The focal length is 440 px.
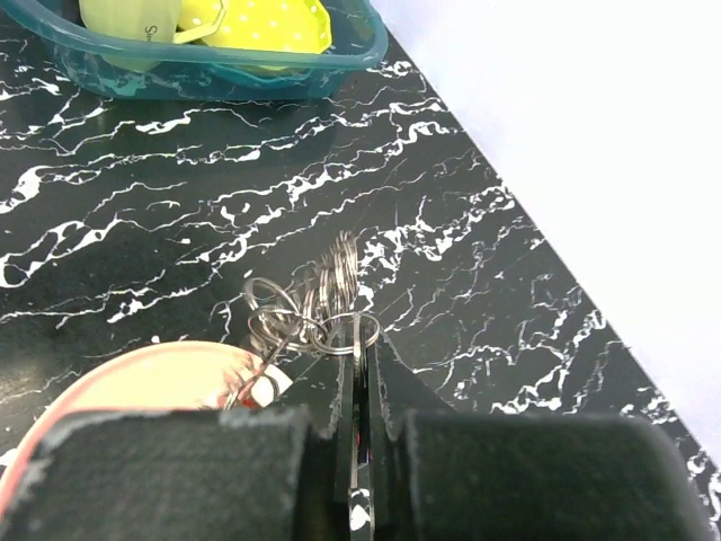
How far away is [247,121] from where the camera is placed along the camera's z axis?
1.536 feet

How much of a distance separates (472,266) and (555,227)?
6.66 inches

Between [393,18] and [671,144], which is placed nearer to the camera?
[671,144]

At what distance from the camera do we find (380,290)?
1.487ft

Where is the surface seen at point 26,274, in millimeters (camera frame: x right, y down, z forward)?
(-244, -1, 315)

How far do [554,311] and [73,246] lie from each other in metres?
0.53

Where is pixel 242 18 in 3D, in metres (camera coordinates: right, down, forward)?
(-0.137, -0.288, 0.491)

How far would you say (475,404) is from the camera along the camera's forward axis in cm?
44.8

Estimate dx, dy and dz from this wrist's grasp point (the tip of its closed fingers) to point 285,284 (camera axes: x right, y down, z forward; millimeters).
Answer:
(-71, -11, 257)

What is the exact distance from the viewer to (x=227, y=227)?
1.326ft

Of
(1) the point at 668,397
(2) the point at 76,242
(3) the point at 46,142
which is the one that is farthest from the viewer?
(1) the point at 668,397

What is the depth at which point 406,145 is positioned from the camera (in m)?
0.57

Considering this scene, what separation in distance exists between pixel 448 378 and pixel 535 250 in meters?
0.26

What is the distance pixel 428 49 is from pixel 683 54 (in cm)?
32.2

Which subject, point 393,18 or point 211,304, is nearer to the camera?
point 211,304

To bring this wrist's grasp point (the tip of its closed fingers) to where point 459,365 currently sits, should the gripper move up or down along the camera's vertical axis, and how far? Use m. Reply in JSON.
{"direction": "down", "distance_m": 0.075}

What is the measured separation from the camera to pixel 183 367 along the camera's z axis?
327 mm

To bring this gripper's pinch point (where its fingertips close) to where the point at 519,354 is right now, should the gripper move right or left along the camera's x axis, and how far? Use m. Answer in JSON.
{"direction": "right", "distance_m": 0.179}

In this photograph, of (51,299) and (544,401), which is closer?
(51,299)

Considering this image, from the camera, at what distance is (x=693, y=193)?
0.48 m

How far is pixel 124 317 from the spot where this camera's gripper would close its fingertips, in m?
0.26

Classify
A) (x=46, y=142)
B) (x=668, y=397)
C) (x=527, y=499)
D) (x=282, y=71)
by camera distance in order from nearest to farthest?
1. (x=527, y=499)
2. (x=46, y=142)
3. (x=282, y=71)
4. (x=668, y=397)

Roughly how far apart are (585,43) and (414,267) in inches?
12.68

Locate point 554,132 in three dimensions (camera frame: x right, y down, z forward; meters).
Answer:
(0.243, -0.183, 0.561)

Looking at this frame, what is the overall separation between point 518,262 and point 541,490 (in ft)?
1.90

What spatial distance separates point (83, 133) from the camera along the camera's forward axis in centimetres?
37.9

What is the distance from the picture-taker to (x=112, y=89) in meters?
0.40
